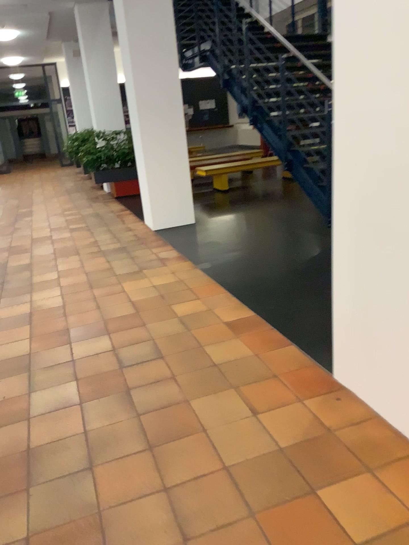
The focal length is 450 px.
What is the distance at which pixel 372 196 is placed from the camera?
5.82 feet

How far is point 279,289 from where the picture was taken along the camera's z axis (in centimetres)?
353

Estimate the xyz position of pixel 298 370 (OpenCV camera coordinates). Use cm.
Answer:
(51, 56, 244)

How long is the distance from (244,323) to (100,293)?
4.63 ft

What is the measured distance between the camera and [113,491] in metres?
1.75

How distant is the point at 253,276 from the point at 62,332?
163cm

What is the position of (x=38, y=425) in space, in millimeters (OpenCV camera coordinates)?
(-807, 778, 2201)

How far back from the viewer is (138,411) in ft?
7.29

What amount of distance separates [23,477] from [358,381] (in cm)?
152

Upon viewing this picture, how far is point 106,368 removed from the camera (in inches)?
104

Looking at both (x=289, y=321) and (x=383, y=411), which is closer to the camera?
(x=383, y=411)

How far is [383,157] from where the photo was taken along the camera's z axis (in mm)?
1670

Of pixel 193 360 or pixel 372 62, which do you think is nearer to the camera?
pixel 372 62

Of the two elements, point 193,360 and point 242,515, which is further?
point 193,360

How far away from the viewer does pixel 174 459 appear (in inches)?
73.8

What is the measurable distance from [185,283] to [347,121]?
2.31 meters

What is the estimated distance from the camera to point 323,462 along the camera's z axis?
5.88 ft

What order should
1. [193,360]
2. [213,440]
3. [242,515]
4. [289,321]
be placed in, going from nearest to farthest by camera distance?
[242,515], [213,440], [193,360], [289,321]

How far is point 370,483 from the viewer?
66.0 inches

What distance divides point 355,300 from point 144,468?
45.4 inches

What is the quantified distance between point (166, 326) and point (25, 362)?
93 cm

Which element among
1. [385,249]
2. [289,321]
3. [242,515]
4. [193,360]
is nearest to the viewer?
[242,515]

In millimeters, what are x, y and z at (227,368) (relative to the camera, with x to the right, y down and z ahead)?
(136, 570, 2521)
